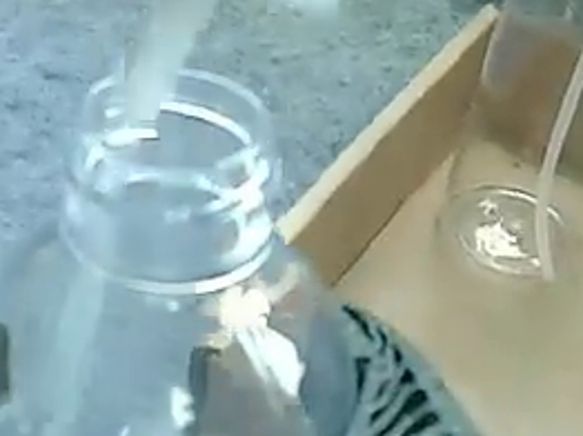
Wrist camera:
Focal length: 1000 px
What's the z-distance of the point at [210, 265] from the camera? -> 3.8 in
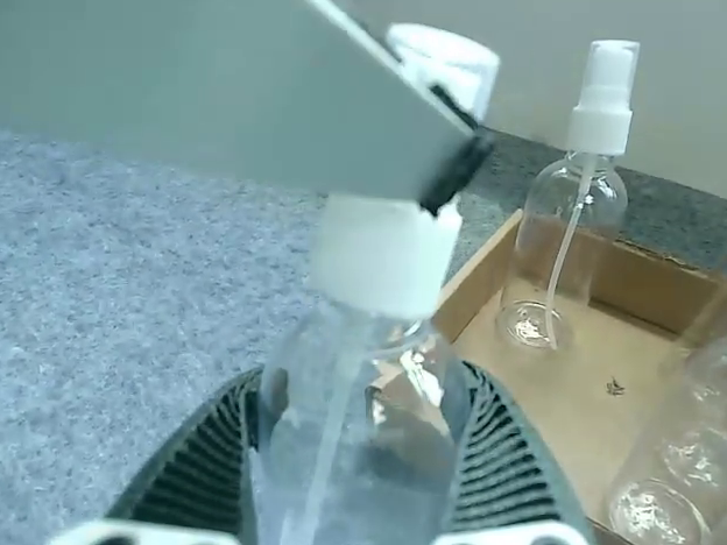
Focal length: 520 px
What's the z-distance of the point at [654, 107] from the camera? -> 15.1 in
